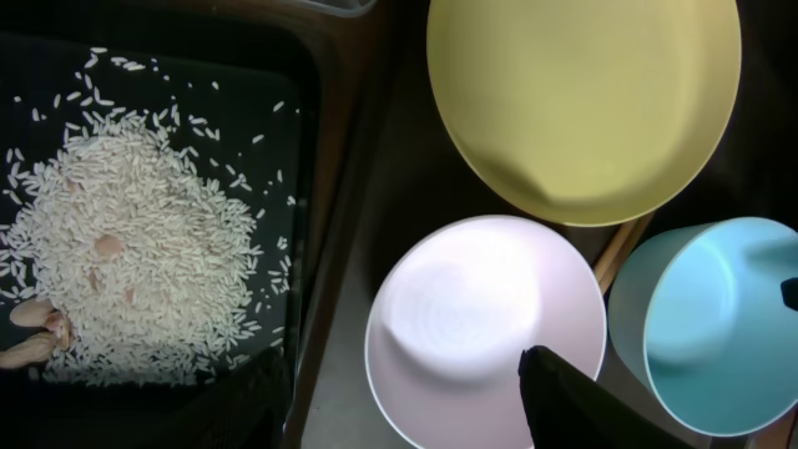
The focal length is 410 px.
For alignment with the rice scraps at 126,275, the direction of travel is left.
Along the gripper's pointing direction, the rice scraps at 126,275 lies ahead of the fingertips by 3.8 inches.
